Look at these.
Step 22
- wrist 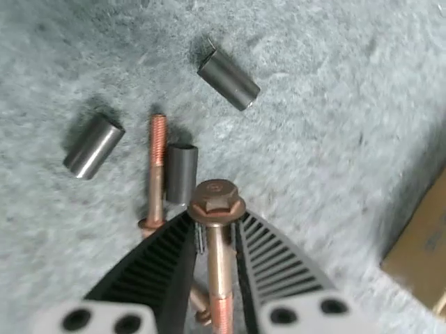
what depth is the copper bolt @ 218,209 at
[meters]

0.111 m

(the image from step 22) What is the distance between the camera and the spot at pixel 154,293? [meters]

0.082 m

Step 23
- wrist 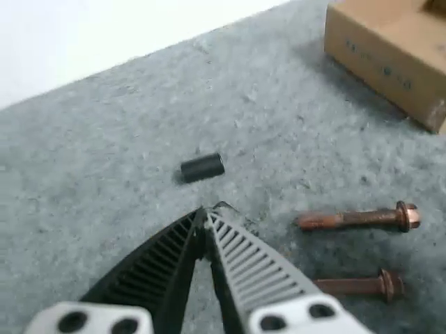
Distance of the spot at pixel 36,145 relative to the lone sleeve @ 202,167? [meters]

0.204 m

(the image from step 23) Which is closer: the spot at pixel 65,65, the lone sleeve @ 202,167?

the lone sleeve @ 202,167

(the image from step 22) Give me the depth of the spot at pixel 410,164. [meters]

0.227 m

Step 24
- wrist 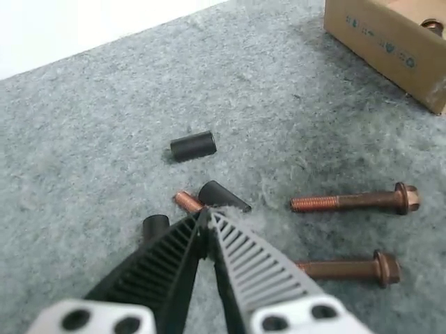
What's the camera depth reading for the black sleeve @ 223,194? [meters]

0.208 m

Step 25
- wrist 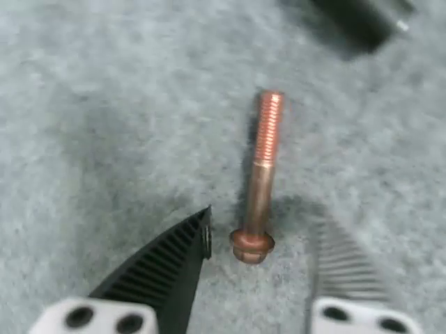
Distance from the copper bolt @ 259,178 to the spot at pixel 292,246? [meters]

0.037 m

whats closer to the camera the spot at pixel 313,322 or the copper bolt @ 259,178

the spot at pixel 313,322

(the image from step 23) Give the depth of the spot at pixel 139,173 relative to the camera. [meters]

0.283 m

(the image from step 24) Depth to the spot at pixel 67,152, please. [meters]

0.283 m

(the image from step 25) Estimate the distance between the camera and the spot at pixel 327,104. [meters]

0.121 m

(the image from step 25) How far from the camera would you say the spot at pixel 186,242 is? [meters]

0.111 m

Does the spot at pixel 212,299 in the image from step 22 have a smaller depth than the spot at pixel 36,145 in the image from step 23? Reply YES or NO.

YES

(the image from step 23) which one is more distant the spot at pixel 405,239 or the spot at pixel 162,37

the spot at pixel 162,37

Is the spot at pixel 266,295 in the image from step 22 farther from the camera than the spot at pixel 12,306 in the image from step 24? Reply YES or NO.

NO

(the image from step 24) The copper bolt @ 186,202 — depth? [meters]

0.219 m

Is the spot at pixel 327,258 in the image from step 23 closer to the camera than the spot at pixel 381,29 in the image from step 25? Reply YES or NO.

NO

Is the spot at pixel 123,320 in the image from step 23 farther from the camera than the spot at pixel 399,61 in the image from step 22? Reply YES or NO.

NO

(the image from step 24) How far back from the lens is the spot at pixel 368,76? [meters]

0.275 m

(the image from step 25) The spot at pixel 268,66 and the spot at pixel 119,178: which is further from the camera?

the spot at pixel 119,178

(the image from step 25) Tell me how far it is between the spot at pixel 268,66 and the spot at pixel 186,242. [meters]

0.075 m

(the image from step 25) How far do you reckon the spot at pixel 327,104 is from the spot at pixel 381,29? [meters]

0.032 m

